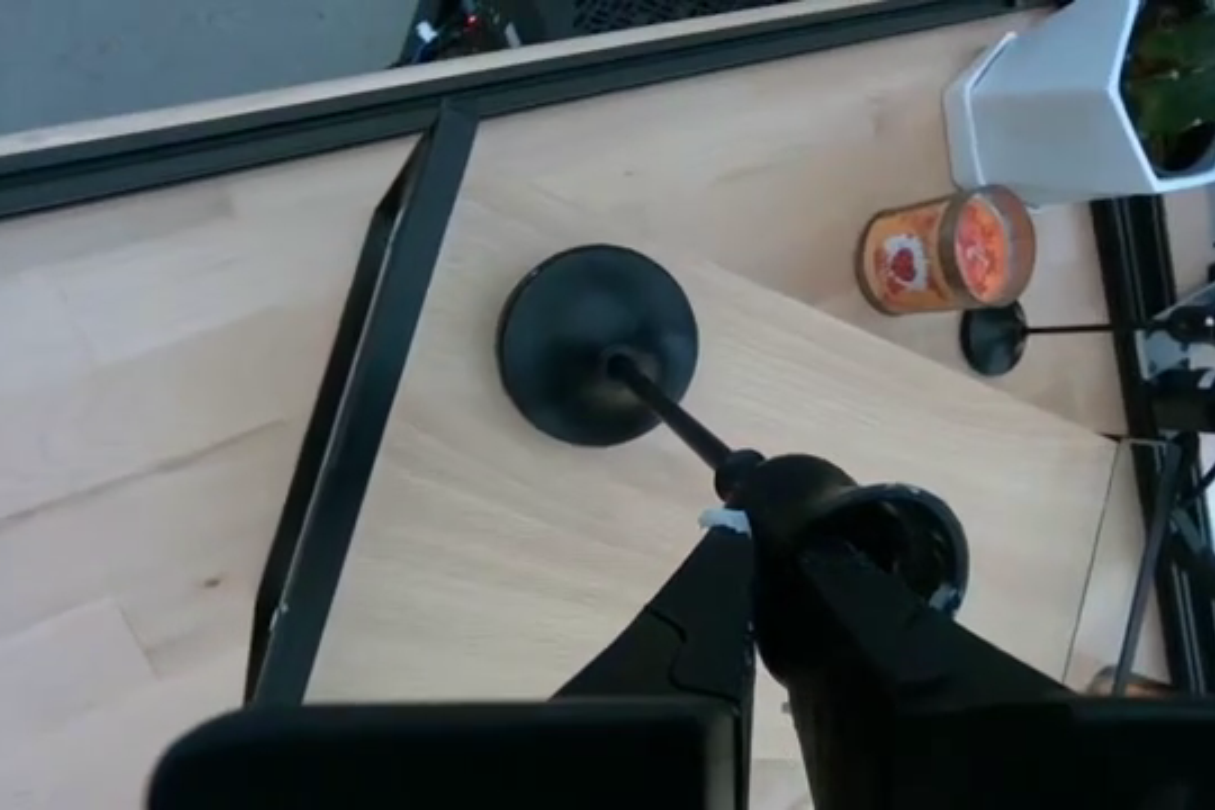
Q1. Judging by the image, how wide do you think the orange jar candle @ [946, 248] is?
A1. About 6.8 centimetres.

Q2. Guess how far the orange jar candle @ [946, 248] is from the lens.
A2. About 44.4 centimetres.

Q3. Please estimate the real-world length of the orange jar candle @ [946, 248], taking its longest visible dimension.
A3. About 11.2 centimetres.

